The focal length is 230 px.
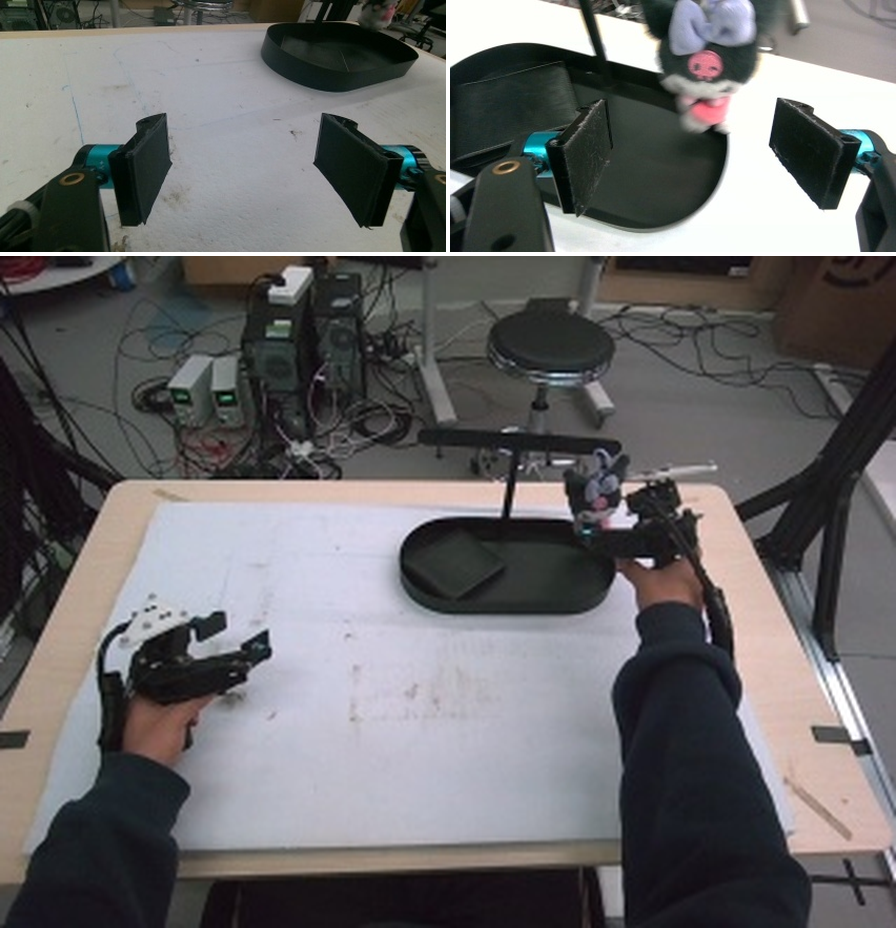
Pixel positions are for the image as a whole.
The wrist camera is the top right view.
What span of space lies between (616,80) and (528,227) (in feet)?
0.754

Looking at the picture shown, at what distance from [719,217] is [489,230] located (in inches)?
7.23

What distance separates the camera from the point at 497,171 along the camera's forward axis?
6.4cm

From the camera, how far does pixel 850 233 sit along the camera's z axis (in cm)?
20.1

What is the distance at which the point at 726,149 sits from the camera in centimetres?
20.8

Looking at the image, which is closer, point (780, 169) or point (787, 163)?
point (787, 163)

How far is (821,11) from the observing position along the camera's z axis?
152.5 cm

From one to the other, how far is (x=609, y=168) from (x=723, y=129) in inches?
4.47

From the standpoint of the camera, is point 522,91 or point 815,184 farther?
point 522,91

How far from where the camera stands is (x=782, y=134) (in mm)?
100

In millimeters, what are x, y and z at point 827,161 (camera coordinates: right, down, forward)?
(51, 12, 76)

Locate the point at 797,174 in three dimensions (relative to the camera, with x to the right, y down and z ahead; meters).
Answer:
(0.050, 0.019, 0.090)

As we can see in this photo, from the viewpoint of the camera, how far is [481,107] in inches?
8.97

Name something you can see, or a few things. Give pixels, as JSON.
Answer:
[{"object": "small dark plush toy", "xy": [707, 58]}]

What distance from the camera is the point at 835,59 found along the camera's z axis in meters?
1.287

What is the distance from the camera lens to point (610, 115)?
0.249 m
